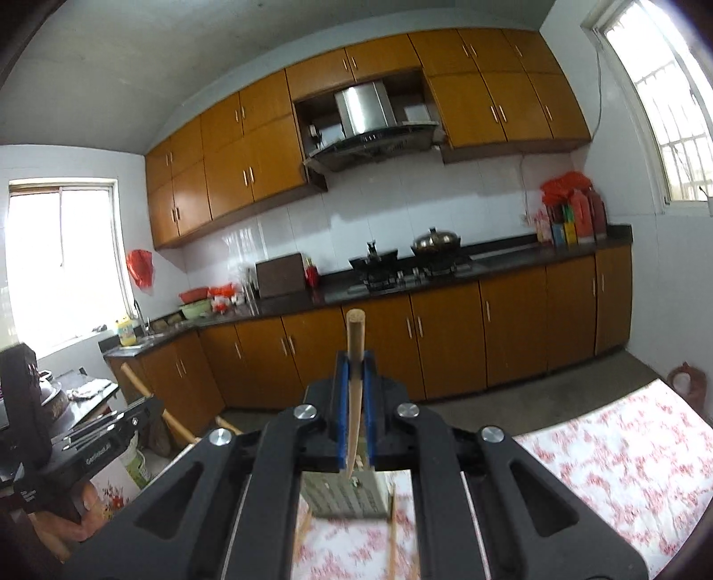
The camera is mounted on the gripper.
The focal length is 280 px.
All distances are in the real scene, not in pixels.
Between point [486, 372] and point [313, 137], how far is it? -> 1.983 m
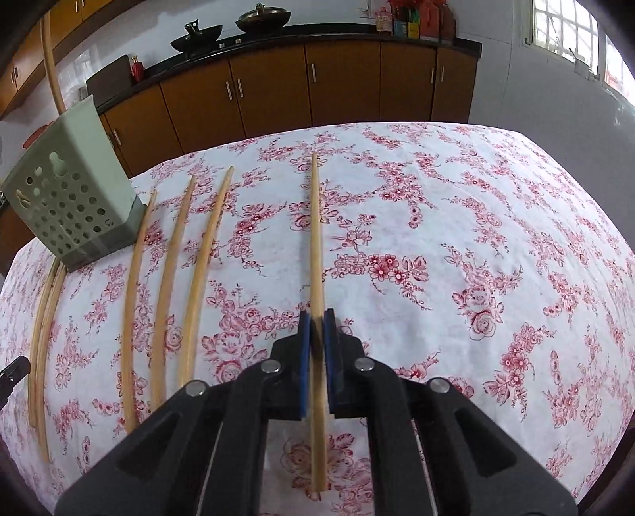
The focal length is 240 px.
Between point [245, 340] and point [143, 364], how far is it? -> 0.074 m
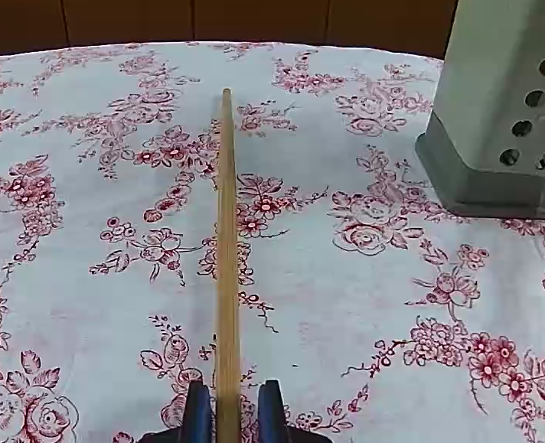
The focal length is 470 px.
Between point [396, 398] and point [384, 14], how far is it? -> 1.335 m
